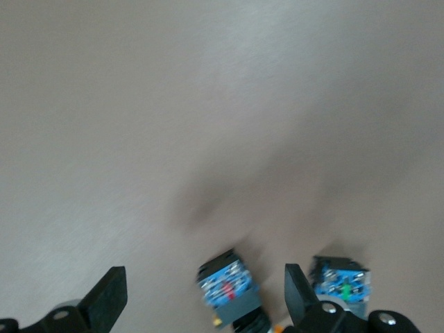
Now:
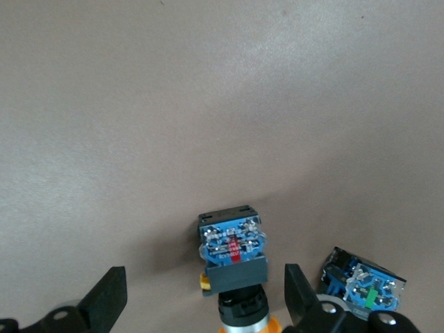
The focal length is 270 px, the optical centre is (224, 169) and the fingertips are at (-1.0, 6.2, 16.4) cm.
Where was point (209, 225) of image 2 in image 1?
[205, 279]
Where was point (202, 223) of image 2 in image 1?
[200, 277]
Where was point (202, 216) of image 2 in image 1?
[200, 268]
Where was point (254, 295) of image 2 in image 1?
[255, 318]
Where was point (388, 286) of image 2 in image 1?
[357, 279]
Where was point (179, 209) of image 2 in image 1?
[181, 269]
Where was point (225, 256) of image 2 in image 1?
[223, 297]
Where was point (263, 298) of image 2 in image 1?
[264, 317]
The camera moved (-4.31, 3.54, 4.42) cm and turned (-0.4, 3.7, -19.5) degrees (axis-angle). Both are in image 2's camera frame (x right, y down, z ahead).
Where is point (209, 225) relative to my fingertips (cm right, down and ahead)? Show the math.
Same point in image 1: (205, 279)
Lens distortion: small
Corrected for the turn = (205, 279) rotated by (0.4, -3.7, 19.5) degrees = (152, 262)
Disparity in x = 152 - 209 = -57 px
Pixels from centre = 152 - 224 = -72 px
Depth = (focal length * move right - pixels from centre * move ahead) / disparity = (270 * (-4.31) - (-72) * 4.42) / (-57) = (-1163.7 - (-318.24)) / (-57) = -845.46 / (-57) = 14.8 cm
Right of the camera = (x - centre x) * depth / focal length = (209 - 224) * 14.8 / 270 = -0.8 cm
Down from the camera = (y - centre y) * depth / focal length = (225 - 169) * 14.8 / 270 = 3.1 cm
From the fingertips = (right, down, depth) - fingertips = (-0.8, 3.1, 14.8) - (-1.0, 6.2, 16.4) = (0.2, -3.1, -1.6) cm
Would closing now pinch that exact spot? no
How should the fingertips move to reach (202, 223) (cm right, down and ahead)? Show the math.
Same point in image 1: (200, 277)
Lens distortion: small
Corrected for the turn = (200, 277) rotated by (0.4, -3.7, 19.5) degrees = (148, 259)
Disparity in x = 148 - 202 = -54 px
Pixels from centre = 148 - 224 = -76 px
Depth = (focal length * move right - pixels from centre * move ahead) / disparity = (270 * (-4.31) - (-76) * 4.42) / (-54) = (-1163.7 - (-335.92)) / (-54) = -827.78 / (-54) = 15.3 cm
Right of the camera = (x - centre x) * depth / focal length = (202 - 224) * 15.3 / 270 = -1.2 cm
Down from the camera = (y - centre y) * depth / focal length = (223 - 169) * 15.3 / 270 = 3.1 cm
From the fingertips = (right, down, depth) - fingertips = (-1.2, 3.1, 15.3) - (-1.0, 6.2, 16.4) = (-0.2, -3.1, -1.1) cm
Would closing now pinch that exact spot? no
